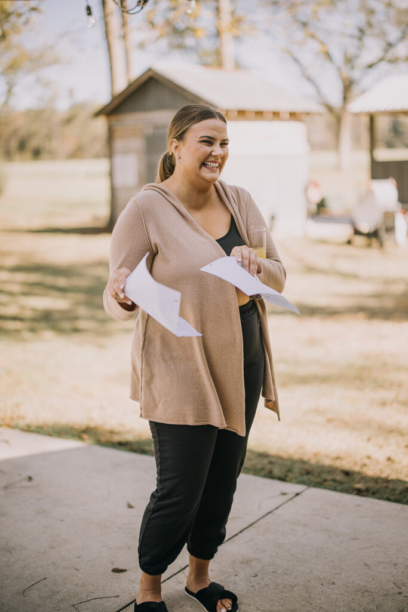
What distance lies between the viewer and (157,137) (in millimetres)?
18047

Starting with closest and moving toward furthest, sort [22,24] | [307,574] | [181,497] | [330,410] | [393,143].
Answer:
1. [181,497]
2. [307,574]
3. [330,410]
4. [22,24]
5. [393,143]

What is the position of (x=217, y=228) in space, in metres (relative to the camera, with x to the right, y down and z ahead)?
(0.06, -0.32, 2.74)

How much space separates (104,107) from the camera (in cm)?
1873

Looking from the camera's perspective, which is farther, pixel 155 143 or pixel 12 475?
pixel 155 143

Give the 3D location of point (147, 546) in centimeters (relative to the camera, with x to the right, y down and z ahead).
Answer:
(-22, 95, 262)

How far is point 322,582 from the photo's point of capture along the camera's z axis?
299 cm

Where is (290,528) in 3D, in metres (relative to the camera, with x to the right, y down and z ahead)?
(0.46, 1.17, 3.51)

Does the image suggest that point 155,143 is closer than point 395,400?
No

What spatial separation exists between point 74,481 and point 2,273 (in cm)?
989

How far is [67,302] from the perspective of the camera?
34.4 feet

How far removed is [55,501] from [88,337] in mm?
4536

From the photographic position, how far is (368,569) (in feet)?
10.1

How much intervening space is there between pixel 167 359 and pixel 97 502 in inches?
65.8

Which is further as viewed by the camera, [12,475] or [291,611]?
[12,475]

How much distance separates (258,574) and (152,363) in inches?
47.9

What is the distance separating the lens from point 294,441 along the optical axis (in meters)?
4.82

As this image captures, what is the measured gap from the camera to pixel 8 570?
316 centimetres

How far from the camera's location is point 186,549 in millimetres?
3486

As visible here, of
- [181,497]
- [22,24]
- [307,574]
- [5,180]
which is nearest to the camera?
[181,497]

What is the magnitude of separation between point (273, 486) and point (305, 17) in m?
30.0

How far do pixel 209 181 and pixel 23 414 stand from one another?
349cm

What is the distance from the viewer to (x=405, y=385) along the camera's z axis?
6.00 m
